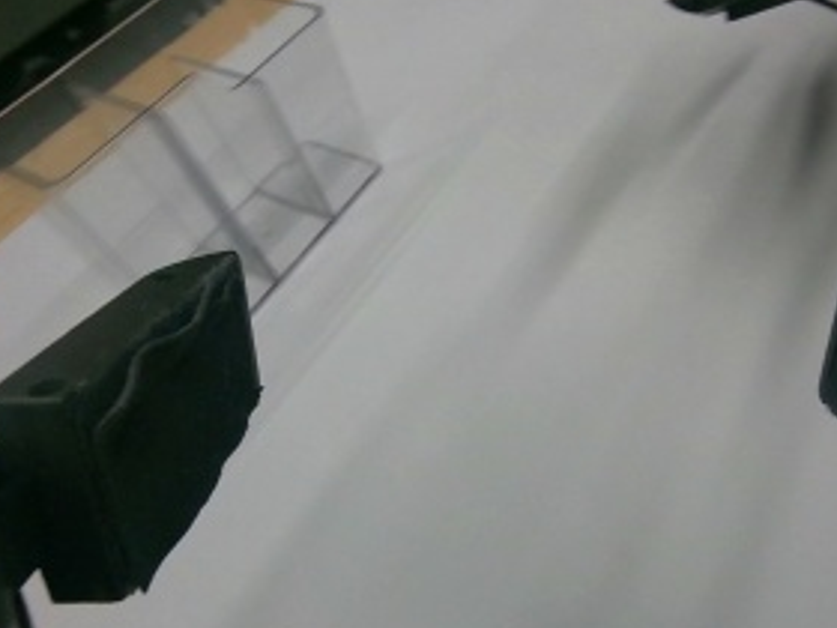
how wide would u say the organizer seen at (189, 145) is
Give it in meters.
0.129
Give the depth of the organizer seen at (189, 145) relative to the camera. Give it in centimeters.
23.6
